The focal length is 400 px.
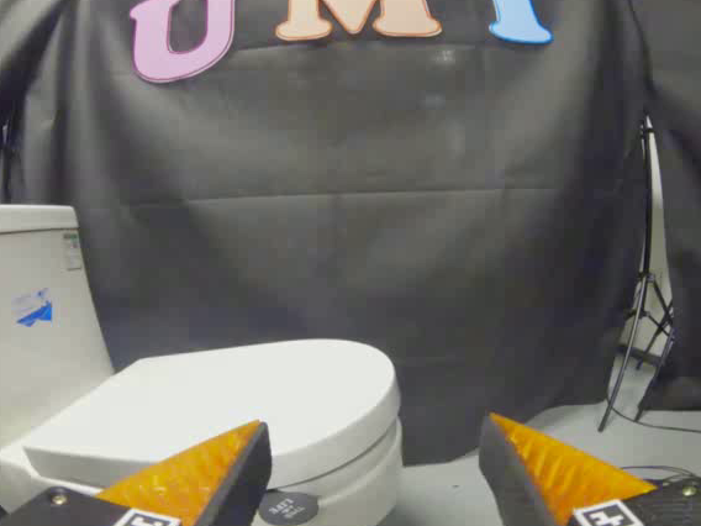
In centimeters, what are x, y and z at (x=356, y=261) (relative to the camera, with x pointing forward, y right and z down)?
(82.5, 1.1, -0.4)

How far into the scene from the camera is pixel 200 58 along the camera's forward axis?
78.4cm

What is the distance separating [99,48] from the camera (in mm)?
783

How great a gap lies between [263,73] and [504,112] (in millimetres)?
535

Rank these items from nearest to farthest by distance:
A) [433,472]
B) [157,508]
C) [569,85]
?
[157,508]
[569,85]
[433,472]

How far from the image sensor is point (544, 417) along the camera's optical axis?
1000 mm

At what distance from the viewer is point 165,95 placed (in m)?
0.798

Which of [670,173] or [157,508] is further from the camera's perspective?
[670,173]

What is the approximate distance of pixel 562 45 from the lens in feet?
2.414

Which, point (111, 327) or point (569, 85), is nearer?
point (569, 85)

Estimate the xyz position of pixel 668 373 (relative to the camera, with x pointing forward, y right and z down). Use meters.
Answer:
(0.866, 0.918, 0.364)

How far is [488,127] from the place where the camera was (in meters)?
0.788

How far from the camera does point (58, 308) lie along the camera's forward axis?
1.623ft

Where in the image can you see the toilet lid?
[219, 399]

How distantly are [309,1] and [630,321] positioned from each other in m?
1.279

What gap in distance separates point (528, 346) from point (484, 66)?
0.745 m

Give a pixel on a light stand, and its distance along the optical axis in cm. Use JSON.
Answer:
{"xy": [644, 321], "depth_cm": 96.5}

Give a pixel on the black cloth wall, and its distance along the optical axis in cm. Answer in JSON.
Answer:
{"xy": [367, 209], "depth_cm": 81.5}

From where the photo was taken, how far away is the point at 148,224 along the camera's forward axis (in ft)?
2.715

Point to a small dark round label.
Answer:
(290, 509)

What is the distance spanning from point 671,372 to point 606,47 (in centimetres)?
103.9
